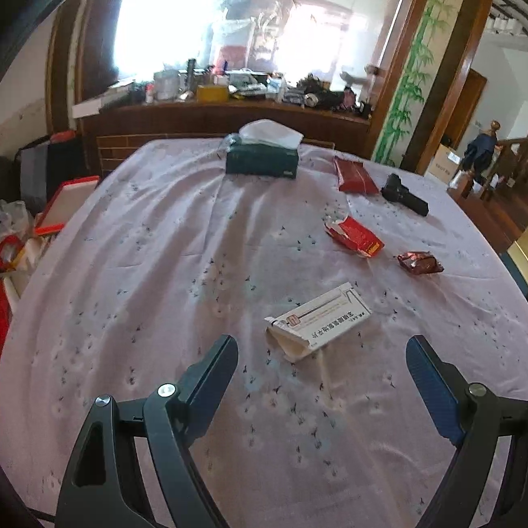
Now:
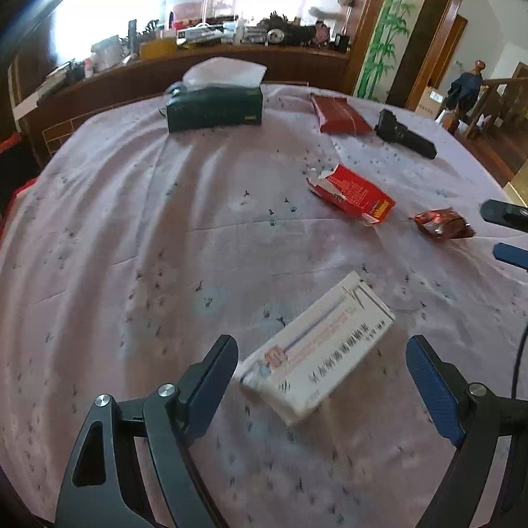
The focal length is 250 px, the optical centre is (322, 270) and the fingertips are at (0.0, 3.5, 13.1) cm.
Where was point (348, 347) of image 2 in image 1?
[338, 322]
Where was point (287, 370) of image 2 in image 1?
[299, 328]
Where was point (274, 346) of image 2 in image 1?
[292, 314]
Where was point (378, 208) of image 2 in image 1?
[372, 248]
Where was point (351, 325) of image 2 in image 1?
[342, 311]
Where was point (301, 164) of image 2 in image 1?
[322, 213]
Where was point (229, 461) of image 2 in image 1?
[249, 381]
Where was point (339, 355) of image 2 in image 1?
[331, 326]
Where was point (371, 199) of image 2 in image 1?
[367, 241]
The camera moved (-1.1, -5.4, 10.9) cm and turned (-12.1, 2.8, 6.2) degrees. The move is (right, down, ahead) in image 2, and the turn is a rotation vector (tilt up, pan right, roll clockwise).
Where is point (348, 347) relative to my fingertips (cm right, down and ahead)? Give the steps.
In image 1: (338, 322)
Lens distortion: small
Corrected for the turn = (338, 322) rotated by (12.1, -2.8, -6.2) degrees = (328, 267)
Shift in y = 267 - 347 = -80 px
Pixels from centre = 267 - 270 = -3 px
Depth = (focal length * move down - pixels from centre * move ahead) / shift = (250 * (-5.4) - (-3) * 10.9) / (-80) = (-1350 - (-32.7)) / (-80) = -1317.3 / (-80) = 16.5 cm
Right of the camera ≈ 1.8 cm
Down from the camera ≈ 5.3 cm
Offset = (right, down, depth) - fingertips = (1.8, 5.3, 16.5) - (0.0, 3.5, 13.1) = (1.8, 1.8, 3.4) cm
Is that point where the fingertips would close? no
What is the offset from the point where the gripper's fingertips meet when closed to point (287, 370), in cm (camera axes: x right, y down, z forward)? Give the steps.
In image 1: (299, 328)
Lens distortion: small
Corrected for the turn = (299, 328) rotated by (12.1, -2.8, -6.2) degrees = (291, 277)
Shift in y = 277 - 370 = -93 px
Pixels from centre = 277 - 270 = 7 px
Depth = (focal length * move down - pixels from centre * move ahead) / shift = (250 * (-5.4) - 7 * 10.9) / (-93) = (-1350 - 76.3) / (-93) = -1426.3 / (-93) = 15.3 cm
Right of the camera ≈ -2.3 cm
Down from the camera ≈ 6.6 cm
Offset = (right, down, depth) - fingertips = (-2.3, 6.6, 15.3) - (0.0, 3.5, 13.1) = (-2.3, 3.1, 2.2) cm
Is that point where the fingertips would close? no
